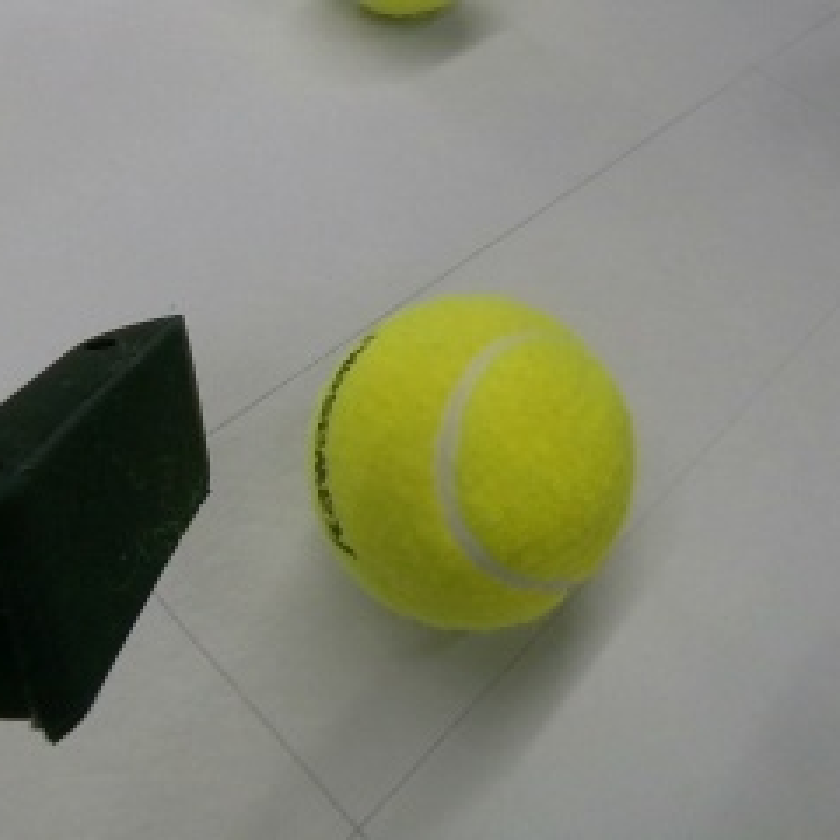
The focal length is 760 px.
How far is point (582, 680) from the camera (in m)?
0.17
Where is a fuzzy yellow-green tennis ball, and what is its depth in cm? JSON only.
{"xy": [474, 442], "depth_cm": 12.8}
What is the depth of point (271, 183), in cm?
24.3
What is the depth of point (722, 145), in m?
0.29
